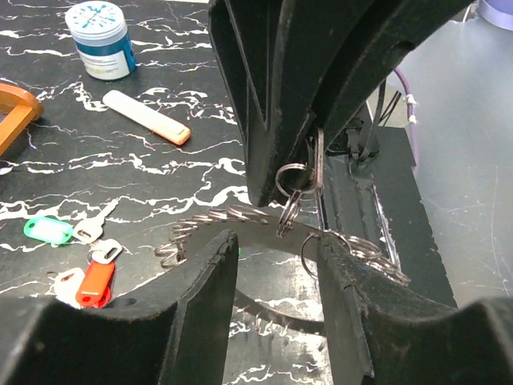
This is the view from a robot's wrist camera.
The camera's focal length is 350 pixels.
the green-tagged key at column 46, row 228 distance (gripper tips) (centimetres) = 28.7
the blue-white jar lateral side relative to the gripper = left
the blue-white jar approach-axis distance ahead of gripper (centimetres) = 33.5
